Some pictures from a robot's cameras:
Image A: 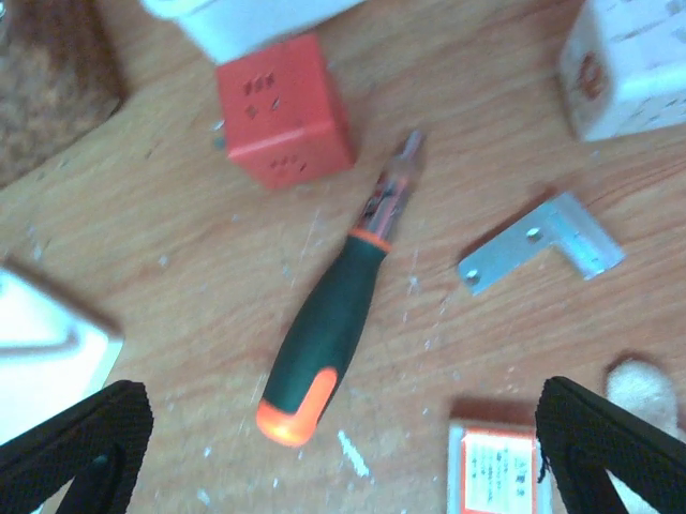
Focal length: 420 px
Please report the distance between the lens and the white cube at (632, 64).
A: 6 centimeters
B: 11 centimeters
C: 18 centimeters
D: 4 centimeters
C
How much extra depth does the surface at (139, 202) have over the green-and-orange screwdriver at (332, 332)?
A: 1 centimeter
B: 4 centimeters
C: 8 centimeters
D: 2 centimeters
C
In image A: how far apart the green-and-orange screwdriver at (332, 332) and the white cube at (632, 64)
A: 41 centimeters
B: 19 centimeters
B
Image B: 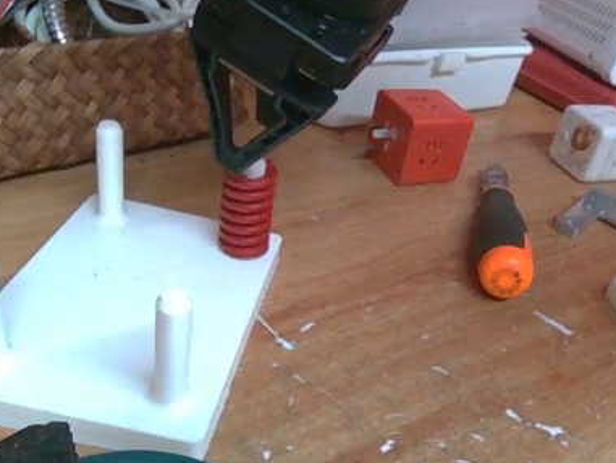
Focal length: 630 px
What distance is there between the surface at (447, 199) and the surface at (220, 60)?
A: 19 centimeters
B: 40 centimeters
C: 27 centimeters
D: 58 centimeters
C
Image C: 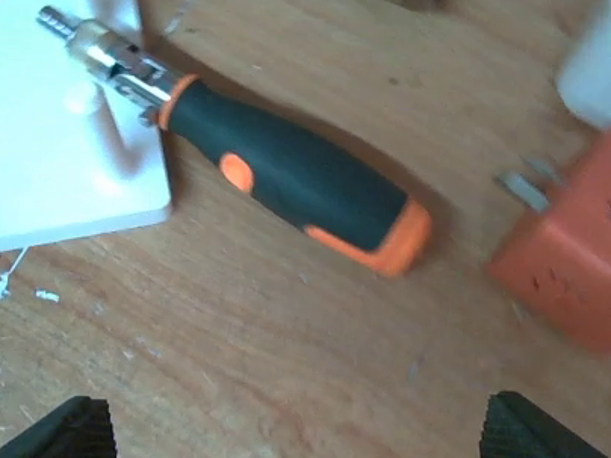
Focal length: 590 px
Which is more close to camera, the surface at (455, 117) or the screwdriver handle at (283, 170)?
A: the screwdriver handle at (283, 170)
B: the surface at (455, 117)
A
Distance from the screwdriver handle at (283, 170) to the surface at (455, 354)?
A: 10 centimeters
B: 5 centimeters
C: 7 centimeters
A
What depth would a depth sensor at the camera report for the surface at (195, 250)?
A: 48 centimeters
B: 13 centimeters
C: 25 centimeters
C
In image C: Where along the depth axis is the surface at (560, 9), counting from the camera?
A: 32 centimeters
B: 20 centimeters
A
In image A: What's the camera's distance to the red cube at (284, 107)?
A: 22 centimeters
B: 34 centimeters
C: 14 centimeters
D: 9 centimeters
A
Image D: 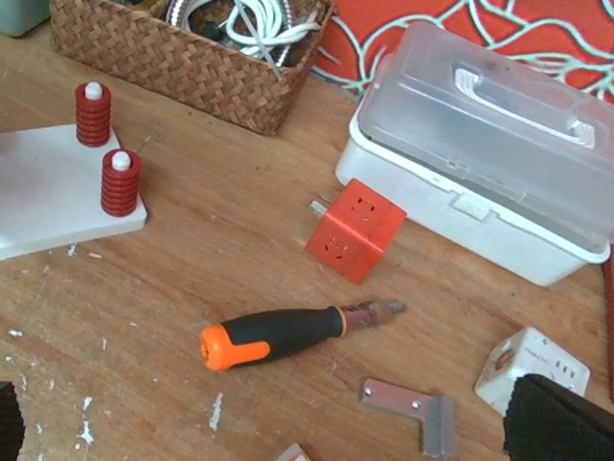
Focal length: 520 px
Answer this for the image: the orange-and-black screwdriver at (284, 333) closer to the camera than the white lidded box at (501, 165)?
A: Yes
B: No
A
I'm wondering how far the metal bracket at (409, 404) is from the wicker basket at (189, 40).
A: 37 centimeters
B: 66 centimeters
A
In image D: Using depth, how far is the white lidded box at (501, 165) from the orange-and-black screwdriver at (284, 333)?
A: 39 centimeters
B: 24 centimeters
B
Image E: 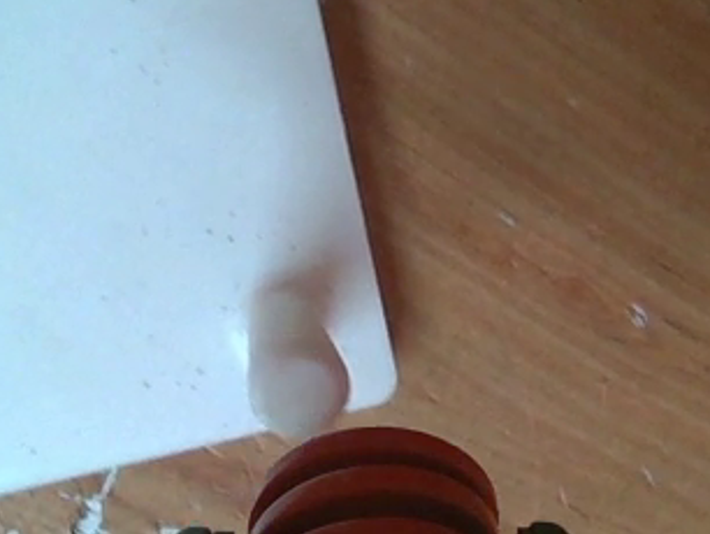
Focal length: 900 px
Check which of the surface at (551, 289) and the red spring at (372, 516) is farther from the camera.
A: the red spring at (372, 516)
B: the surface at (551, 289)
B
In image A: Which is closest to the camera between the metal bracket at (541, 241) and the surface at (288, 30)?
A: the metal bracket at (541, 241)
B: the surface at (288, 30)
A
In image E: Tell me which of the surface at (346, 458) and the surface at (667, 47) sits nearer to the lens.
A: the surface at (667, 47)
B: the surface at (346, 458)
B
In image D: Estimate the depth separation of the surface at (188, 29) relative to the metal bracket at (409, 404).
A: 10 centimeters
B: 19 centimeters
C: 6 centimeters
A
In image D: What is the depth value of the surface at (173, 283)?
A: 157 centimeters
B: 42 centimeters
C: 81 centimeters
B
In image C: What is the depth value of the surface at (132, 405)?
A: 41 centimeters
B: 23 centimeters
B
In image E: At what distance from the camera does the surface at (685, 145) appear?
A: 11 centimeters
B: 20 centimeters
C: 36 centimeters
B
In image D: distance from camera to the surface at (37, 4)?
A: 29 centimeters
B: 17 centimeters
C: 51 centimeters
C
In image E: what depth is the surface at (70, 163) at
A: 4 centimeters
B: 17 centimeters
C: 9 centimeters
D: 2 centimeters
B
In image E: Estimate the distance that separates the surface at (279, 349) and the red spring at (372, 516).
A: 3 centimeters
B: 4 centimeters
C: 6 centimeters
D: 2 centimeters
C
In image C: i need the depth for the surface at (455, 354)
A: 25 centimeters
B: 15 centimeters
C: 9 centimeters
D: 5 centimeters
A
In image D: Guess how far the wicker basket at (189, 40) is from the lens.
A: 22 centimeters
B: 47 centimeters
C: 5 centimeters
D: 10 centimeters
B
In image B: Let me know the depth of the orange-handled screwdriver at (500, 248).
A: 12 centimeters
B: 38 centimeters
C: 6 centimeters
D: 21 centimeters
B
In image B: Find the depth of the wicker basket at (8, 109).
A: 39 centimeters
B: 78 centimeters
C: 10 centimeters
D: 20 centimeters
A
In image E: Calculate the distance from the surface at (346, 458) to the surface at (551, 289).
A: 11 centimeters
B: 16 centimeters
A
